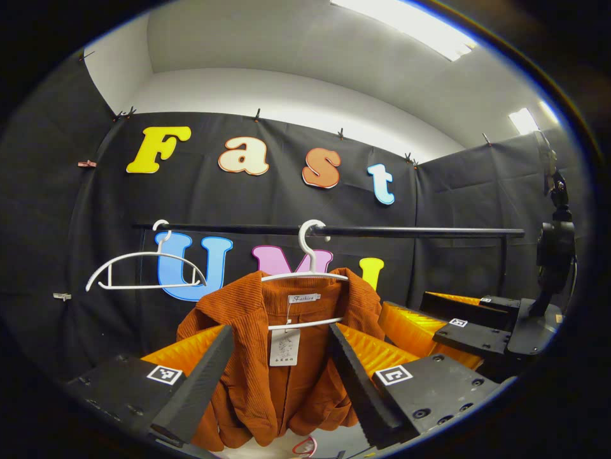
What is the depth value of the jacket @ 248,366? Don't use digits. twenty-one centimetres
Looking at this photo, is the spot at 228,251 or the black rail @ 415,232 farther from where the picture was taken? the spot at 228,251
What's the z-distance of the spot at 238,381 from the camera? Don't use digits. twenty-one centimetres
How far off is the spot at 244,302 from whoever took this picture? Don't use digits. twenty-five centimetres
